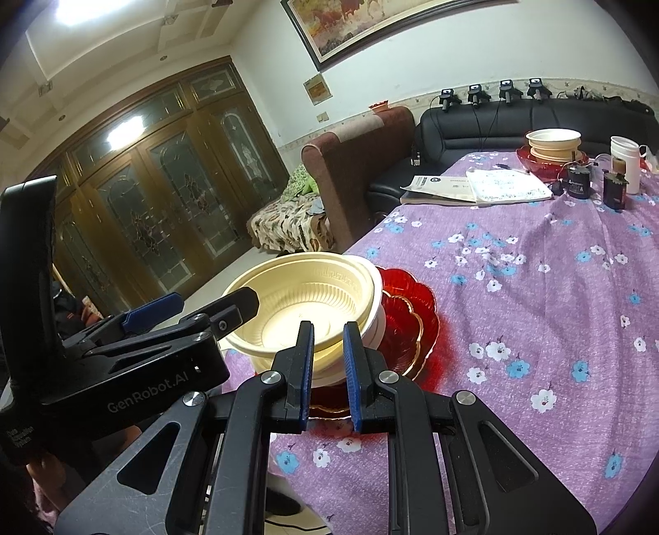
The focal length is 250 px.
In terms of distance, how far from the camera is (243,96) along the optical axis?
2.671 meters

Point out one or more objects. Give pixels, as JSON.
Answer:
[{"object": "ceiling lamp", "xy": [79, 10]}]

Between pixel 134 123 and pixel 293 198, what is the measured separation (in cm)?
219.8

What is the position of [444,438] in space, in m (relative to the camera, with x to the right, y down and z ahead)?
(0.037, 0.053, 0.060)

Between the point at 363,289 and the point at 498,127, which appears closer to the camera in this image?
the point at 363,289

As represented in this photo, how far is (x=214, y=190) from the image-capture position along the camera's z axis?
2770 millimetres

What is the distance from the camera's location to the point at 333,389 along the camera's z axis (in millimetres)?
205

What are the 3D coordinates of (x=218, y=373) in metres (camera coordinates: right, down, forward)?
(-0.038, 0.037, 0.080)

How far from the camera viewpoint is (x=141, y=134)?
6.678ft

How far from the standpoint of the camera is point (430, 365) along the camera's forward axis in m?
0.215

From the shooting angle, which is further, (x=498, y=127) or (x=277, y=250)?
(x=277, y=250)

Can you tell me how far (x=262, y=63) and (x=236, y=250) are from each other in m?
2.389

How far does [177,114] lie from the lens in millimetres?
2238

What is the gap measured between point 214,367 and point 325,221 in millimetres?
1606

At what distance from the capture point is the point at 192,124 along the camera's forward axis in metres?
2.391

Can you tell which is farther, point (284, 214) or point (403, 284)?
point (284, 214)

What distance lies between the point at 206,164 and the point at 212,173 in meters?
0.141

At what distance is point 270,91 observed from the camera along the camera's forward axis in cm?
251.1
